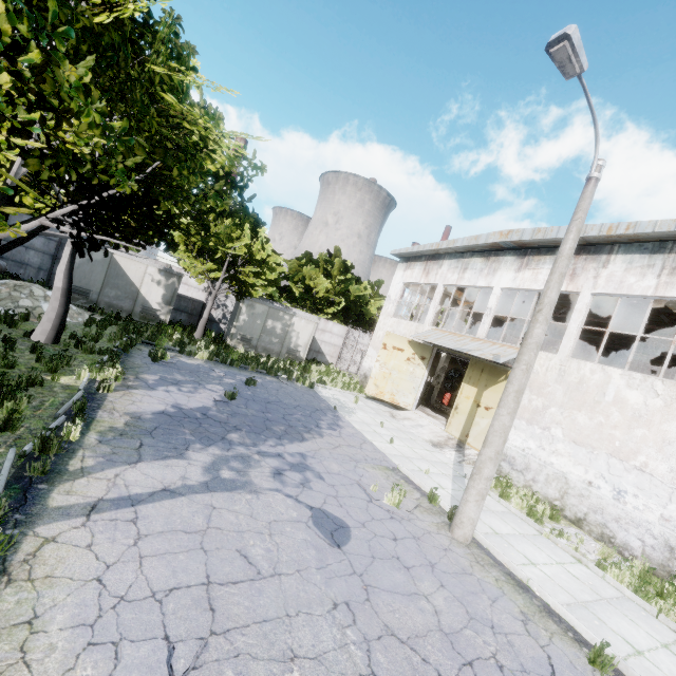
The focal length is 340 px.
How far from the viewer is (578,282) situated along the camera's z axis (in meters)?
13.4

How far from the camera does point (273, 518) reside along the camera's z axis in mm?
6105

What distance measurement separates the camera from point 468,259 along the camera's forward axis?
743 inches

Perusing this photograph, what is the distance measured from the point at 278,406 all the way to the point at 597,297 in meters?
19.0

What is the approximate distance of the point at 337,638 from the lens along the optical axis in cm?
421

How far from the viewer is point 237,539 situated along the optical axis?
5.28m

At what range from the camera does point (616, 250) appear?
12.5m

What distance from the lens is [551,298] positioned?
7438 millimetres

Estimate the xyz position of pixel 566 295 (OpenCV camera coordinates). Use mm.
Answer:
(14134, -2644, 20891)

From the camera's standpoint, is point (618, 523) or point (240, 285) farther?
point (240, 285)

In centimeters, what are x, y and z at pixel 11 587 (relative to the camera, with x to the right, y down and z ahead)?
(-338, 258, 349)

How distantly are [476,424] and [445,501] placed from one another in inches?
269

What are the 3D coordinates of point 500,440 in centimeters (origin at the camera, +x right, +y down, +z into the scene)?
(361, 229, 752)

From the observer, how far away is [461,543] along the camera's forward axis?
7.52m

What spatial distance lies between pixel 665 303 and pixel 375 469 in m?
11.8

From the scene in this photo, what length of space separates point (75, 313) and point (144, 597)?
15.4 meters

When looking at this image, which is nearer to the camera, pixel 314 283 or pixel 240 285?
pixel 240 285

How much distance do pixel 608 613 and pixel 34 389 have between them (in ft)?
43.2

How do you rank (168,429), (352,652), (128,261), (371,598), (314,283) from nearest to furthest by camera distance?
1. (352,652)
2. (371,598)
3. (168,429)
4. (128,261)
5. (314,283)

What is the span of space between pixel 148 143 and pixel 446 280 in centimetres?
1683

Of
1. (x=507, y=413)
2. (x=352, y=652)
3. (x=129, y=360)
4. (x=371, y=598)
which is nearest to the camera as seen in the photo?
(x=352, y=652)

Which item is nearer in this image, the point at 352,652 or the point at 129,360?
the point at 352,652

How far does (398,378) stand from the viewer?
19500mm
